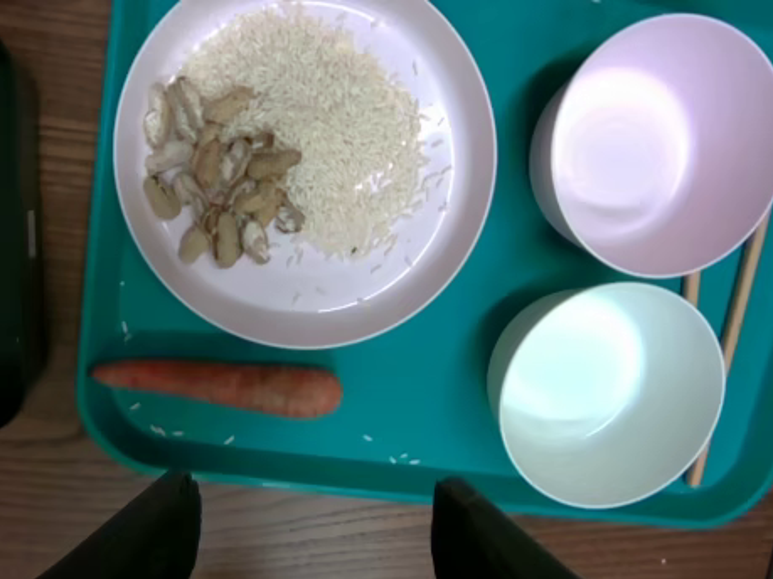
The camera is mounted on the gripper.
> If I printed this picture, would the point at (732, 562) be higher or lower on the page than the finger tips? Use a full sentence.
In the picture, the point at (732, 562) appears lower than the finger tips.
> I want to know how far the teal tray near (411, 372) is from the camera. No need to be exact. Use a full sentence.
The depth at the teal tray near (411, 372) is 31 centimetres.
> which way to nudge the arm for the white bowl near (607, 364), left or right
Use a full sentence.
To center on the white bowl near (607, 364), the arm must translate right.
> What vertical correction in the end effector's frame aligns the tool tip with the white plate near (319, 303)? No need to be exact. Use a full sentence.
For the arm to point straight at the white plate near (319, 303), its up/down shift in gripper coordinates is 6 centimetres down.
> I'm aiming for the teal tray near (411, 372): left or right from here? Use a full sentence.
Relative to the gripper, the teal tray near (411, 372) is on the right.
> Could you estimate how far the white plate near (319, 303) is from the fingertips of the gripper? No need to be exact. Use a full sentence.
From the fingertips, the distance to the white plate near (319, 303) comes to 20 centimetres.
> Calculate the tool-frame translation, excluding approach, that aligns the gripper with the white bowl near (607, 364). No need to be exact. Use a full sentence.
The sideways and vertical offset from the gripper's axis to the white bowl near (607, 364) is 17 centimetres right and 10 centimetres down.
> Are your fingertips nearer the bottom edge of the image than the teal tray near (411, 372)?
Yes.
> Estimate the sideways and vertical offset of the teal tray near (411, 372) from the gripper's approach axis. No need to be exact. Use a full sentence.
To center the teal tray near (411, 372) on the tool axis, the gripper moves 5 centimetres right and 10 centimetres down.
